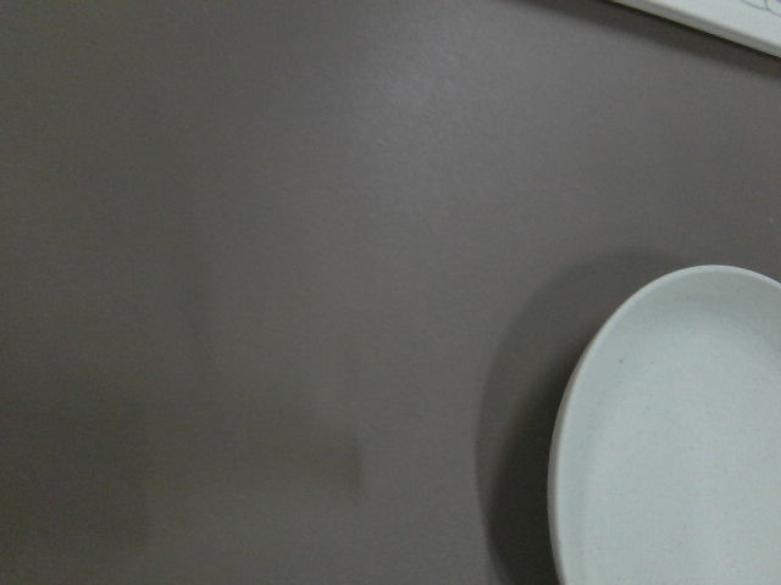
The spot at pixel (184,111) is 0 millimetres above the tabletop.
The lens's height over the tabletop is 234 millimetres.
